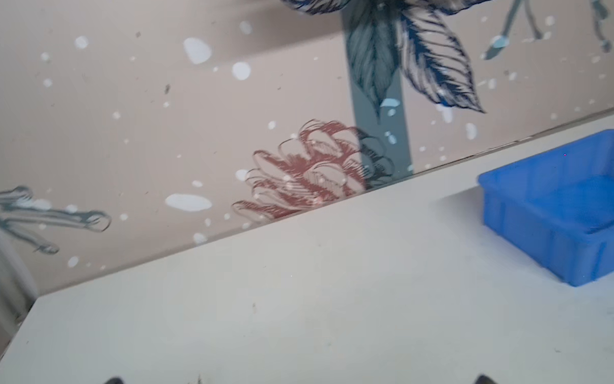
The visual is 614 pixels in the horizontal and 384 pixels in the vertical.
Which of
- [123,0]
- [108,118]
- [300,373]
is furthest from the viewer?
[108,118]

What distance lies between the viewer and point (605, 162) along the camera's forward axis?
441 millimetres

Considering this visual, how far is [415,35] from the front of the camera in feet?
1.700

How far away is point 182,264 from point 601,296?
466 mm

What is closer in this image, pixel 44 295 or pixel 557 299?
pixel 557 299

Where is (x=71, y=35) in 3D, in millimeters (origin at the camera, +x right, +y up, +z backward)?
(-287, 177, -407)

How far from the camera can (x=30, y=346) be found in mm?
391

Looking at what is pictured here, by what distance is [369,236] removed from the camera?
1.470 feet

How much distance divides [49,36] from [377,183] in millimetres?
494

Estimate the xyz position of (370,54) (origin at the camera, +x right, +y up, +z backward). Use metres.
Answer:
(0.093, 0.189, -0.512)

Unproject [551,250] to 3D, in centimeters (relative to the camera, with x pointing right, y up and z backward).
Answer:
(23.4, -5.3, -33.6)

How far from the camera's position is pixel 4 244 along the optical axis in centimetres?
46.7

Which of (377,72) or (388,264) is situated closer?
(388,264)

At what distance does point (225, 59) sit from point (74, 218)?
0.304 metres

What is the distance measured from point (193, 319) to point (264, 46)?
0.341 meters

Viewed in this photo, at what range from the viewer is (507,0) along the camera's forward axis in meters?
0.533

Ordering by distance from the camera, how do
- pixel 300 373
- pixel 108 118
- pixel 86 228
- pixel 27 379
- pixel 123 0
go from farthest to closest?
pixel 86 228 > pixel 108 118 > pixel 123 0 > pixel 27 379 > pixel 300 373

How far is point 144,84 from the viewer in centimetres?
44.8

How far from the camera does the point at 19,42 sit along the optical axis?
0.395 metres

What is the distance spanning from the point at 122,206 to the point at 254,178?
7.78 inches

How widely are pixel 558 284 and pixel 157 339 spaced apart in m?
0.410

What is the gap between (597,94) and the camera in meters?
0.633

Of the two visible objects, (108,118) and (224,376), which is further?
(108,118)
